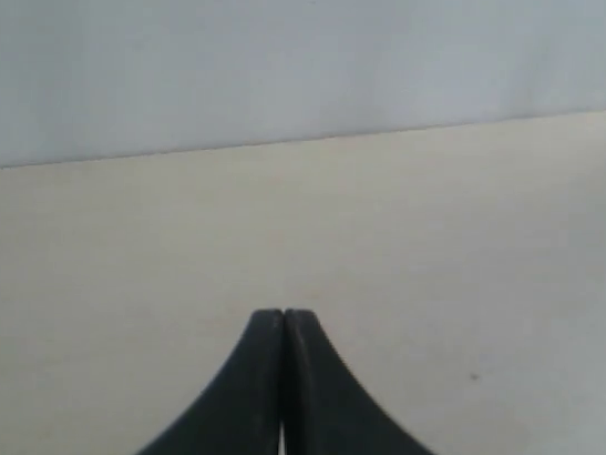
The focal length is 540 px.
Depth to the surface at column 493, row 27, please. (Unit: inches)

28.6 inches

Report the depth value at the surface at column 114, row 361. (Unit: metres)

0.390 metres

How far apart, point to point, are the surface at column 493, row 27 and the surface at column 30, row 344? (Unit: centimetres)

65.9 centimetres

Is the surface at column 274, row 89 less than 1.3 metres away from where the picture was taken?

yes

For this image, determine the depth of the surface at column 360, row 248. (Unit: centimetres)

52.4 centimetres

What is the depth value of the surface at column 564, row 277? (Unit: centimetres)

51.8 centimetres

